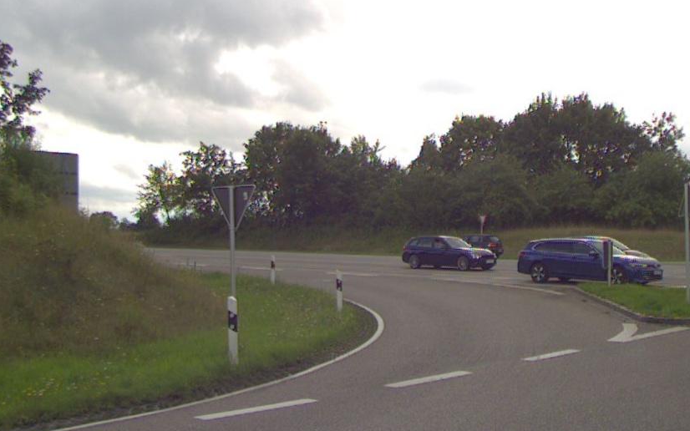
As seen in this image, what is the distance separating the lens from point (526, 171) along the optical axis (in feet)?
230

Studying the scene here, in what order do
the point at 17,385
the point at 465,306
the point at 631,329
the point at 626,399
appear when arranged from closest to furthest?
the point at 626,399, the point at 17,385, the point at 631,329, the point at 465,306

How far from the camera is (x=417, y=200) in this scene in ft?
217

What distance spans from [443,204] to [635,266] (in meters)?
38.8

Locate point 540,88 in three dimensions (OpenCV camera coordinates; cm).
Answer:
(1816, -1128, 7747)

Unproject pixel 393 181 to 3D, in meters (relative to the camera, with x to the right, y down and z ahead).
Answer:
(3.94, -2.67, 68.08)

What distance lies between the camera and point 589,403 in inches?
333

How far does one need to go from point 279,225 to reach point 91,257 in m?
56.5

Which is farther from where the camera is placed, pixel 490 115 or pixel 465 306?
pixel 490 115

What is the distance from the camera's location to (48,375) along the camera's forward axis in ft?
34.3

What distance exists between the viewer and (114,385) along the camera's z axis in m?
9.41

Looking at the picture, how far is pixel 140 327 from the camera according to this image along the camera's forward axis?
15.6 meters

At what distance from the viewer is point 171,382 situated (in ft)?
32.7

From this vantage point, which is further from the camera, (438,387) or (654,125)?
(654,125)

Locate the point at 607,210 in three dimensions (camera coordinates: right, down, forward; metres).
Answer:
(23.40, -0.36, 73.69)

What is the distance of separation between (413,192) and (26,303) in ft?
177

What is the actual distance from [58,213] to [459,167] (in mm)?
47581

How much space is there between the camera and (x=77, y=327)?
1421 cm

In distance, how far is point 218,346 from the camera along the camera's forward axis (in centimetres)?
1285

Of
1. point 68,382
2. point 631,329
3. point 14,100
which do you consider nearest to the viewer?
point 68,382

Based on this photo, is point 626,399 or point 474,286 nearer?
point 626,399

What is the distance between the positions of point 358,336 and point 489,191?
48.5 m

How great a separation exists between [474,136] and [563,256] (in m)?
50.4
